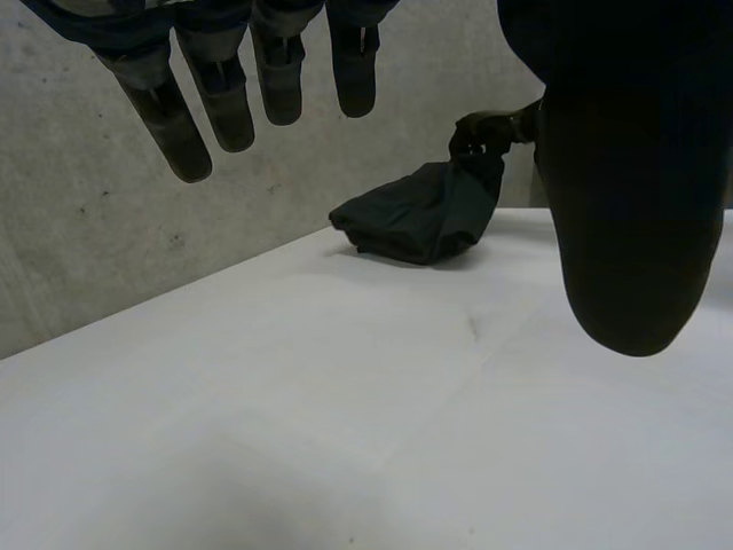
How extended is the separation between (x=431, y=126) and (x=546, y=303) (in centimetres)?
85.7

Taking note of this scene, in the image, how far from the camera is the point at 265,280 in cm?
66.6

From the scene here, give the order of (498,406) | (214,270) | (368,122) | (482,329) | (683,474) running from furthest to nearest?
(368,122)
(214,270)
(482,329)
(498,406)
(683,474)

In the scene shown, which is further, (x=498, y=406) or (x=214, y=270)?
(x=214, y=270)

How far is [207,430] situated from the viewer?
0.332 metres

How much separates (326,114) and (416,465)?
2.607 ft

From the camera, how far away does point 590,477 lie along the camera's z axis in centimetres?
23.3

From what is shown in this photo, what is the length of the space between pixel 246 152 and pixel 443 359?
1.893ft

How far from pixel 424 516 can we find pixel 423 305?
0.871 ft

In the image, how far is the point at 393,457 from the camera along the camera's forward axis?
0.272 m

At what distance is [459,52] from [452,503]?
126.2 cm

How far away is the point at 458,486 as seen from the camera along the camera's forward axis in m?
0.243

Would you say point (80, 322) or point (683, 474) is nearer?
point (683, 474)

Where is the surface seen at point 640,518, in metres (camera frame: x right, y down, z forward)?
(0.126, 0.111, 0.206)

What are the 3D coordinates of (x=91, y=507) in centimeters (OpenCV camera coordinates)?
(-17.3, 14.3, 27.8)

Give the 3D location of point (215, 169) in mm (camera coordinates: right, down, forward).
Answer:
(-253, -183, 748)

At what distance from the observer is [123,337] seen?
54.9 centimetres

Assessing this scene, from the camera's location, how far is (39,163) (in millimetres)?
571

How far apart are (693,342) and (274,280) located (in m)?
0.501

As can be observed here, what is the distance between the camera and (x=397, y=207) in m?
0.643

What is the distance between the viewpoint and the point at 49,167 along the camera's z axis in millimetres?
580

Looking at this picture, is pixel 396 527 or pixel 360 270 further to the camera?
pixel 360 270

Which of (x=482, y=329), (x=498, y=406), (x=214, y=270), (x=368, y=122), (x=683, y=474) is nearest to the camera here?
(x=683, y=474)
